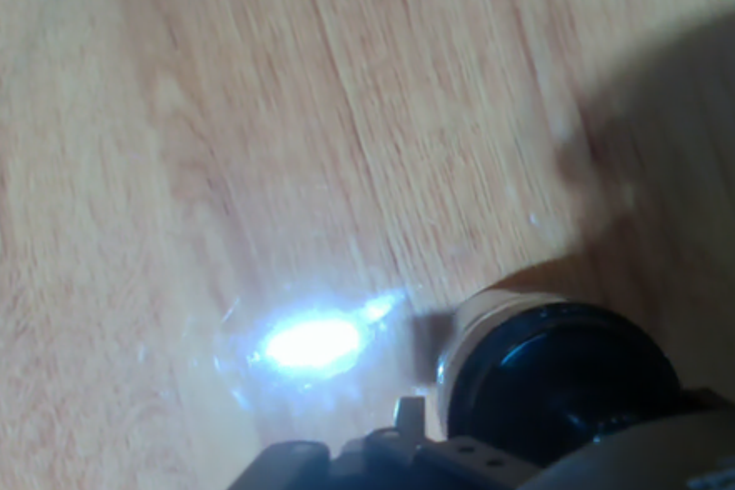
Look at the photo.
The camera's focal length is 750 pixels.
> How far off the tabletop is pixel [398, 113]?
0.0 inches
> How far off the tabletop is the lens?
12.4 inches
